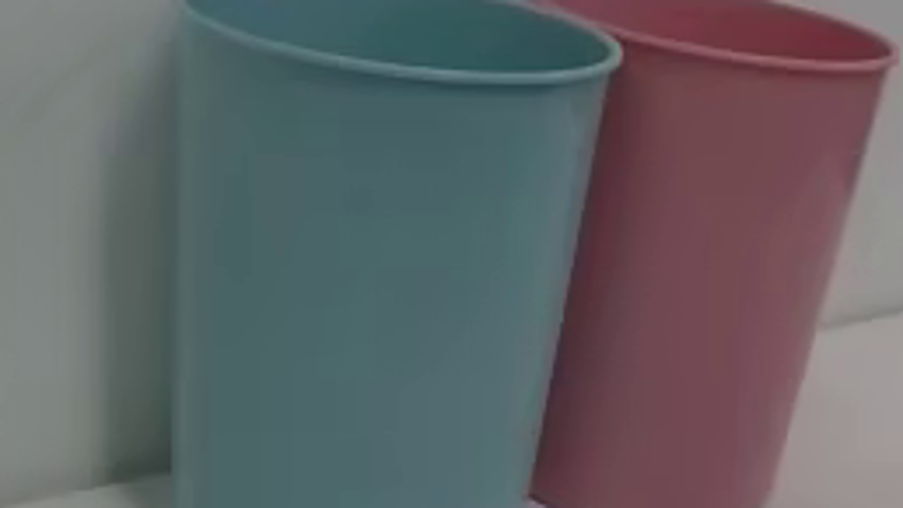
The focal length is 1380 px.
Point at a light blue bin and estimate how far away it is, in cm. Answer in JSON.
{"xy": [376, 243], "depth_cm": 46.8}
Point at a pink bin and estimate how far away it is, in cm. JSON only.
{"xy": [726, 173], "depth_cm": 56.1}
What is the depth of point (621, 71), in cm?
55.0
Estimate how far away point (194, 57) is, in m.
0.47
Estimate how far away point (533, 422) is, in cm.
55.5
